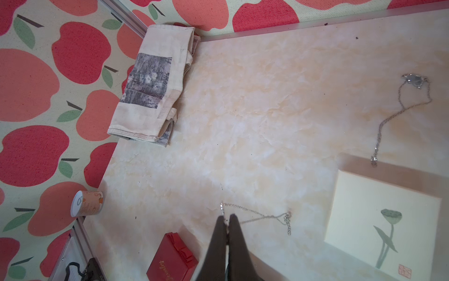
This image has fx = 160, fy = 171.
Should the operator aim the camera further right or left to frame the cloth at 144,117 in the middle?
Answer: left
Hit the lid sideways toward the farthest side edge of the frame. Which way is that, right or left?
Answer: right
